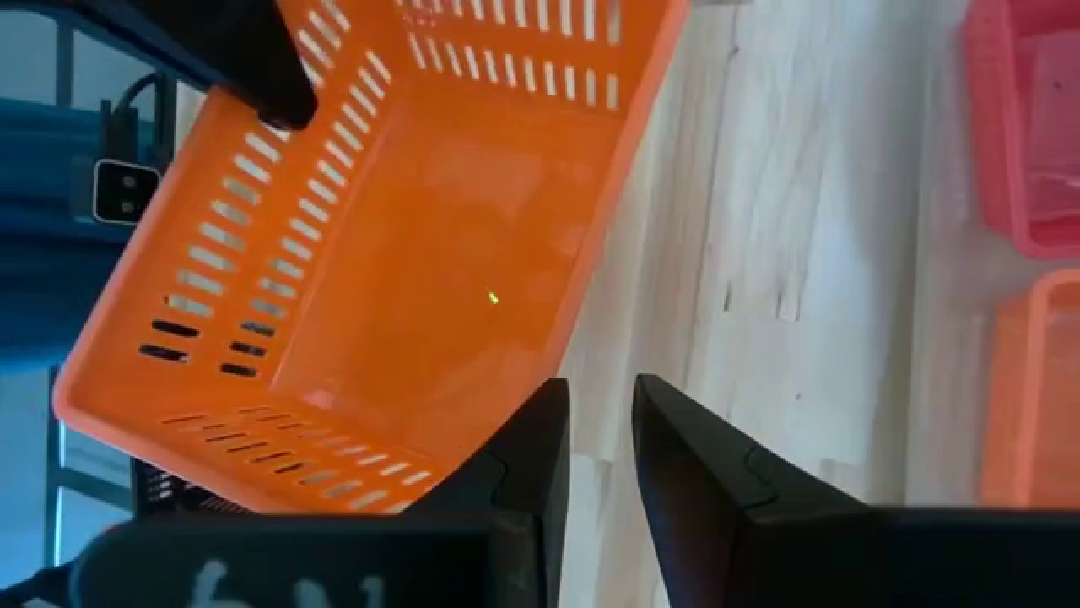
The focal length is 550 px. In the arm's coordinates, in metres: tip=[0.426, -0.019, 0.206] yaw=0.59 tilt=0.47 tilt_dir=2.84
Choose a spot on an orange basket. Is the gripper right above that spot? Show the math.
Orange basket: at (324, 336)
Going straight down, the gripper lands at: (678, 342)
Offset right in the picture ≈ -0.104 m
Offset up in the picture ≈ 0.008 m
Picture right, in the arm's axes = (cos(yaw), sin(yaw)) = (cos(0.59), sin(0.59)) = (0.831, 0.556)
Picture up, in the arm's axes = (-sin(yaw), cos(yaw)) = (-0.556, 0.831)
Move = offset right × picture right + offset up × picture up = -0.104 × (0.831, 0.556) + 0.008 × (-0.556, 0.831) = (-0.091, -0.051) m
Goal = tip + move = (0.426, -0.019) + (-0.091, -0.051) = (0.335, -0.070) m
Distance to move = √((-0.091)² + (-0.051)²) = 0.104 m
Lined up (within 0.02 m)? 0.104 ≥ 0.02, so no
